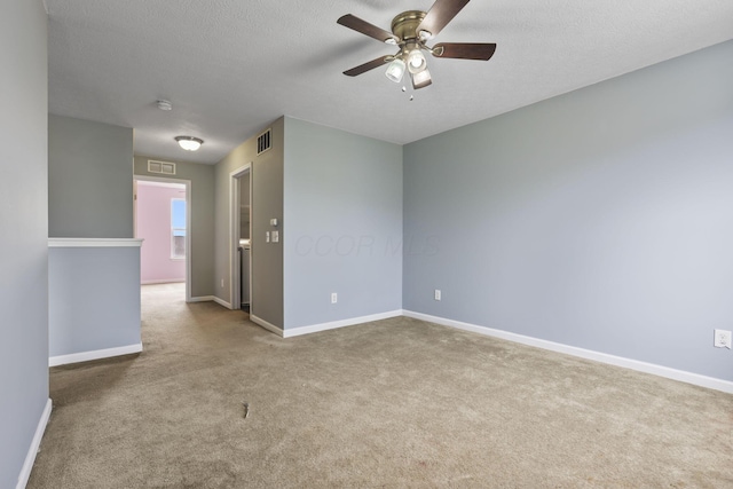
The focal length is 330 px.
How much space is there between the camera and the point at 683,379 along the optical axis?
247cm

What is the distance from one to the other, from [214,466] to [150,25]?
263 cm

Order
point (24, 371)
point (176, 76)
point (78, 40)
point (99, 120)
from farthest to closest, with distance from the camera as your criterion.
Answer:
point (99, 120) → point (176, 76) → point (78, 40) → point (24, 371)

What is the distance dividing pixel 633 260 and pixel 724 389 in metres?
1.03

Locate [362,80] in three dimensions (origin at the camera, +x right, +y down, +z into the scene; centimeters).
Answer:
(-4, -144, 288)

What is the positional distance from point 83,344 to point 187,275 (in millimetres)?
2982

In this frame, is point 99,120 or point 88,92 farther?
point 99,120

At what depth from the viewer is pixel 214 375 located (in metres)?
2.63

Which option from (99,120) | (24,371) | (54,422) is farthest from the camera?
(99,120)

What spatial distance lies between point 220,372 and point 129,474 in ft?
3.89

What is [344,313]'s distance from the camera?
4.16 metres

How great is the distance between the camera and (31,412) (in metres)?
1.59

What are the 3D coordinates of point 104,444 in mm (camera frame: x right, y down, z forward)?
(-1369, 1049, 1711)

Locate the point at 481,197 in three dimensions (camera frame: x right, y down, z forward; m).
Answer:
(1.34, -0.55, 3.81)

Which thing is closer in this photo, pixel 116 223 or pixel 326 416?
pixel 326 416

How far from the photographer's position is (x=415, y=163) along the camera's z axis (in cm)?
464

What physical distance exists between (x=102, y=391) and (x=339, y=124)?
11.1ft

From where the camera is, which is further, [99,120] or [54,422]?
[99,120]

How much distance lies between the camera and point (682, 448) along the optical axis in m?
1.70

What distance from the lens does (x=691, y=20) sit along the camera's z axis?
81.4 inches

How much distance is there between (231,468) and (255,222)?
3.21m

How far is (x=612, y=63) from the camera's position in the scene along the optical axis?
258 cm

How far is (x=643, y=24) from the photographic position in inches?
83.4
